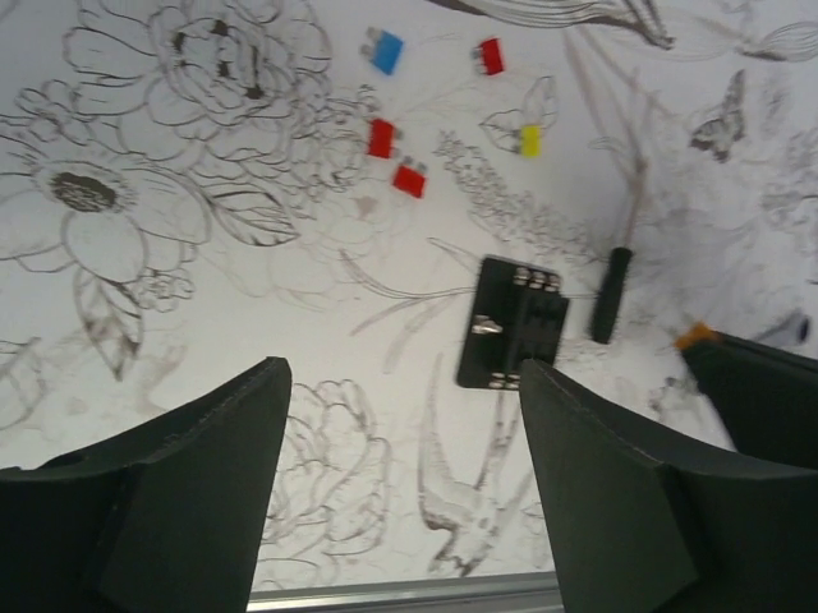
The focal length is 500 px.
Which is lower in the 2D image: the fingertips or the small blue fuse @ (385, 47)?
The fingertips are lower in the 2D image.
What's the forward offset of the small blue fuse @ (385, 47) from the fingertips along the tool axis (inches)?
7.5 inches along the approach axis.
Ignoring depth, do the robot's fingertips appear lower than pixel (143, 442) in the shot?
No.
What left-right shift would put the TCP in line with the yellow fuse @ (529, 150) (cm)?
Approximately 8.3 centimeters to the right.
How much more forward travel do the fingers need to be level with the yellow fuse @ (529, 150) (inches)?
7.9 inches.
